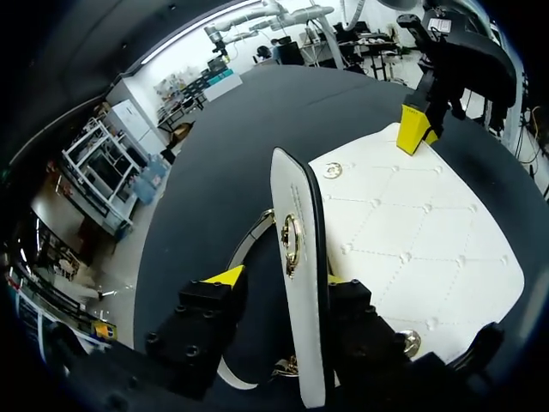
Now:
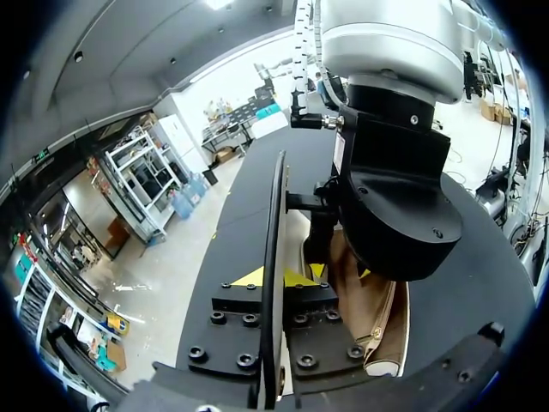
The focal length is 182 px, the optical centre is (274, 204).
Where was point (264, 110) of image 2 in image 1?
[217, 76]
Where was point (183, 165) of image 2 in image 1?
[140, 149]
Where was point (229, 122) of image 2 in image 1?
[183, 98]
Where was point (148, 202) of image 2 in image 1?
[110, 193]
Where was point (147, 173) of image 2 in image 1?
[106, 164]
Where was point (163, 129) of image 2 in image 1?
[117, 116]
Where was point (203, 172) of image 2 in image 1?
[161, 153]
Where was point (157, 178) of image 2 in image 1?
[116, 167]
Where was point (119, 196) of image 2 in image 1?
[81, 194]
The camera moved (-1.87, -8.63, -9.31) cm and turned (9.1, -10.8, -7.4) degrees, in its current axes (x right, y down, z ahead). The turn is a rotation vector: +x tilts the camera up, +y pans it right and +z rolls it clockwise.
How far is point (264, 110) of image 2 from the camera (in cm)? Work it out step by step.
Match in image 1: (217, 76)
Lens distortion: too large to triangulate
Depth ≈ 204.7 cm
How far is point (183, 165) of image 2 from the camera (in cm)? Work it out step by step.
Match in image 1: (140, 149)
Lens distortion: too large to triangulate
Depth ≈ 396.3 cm
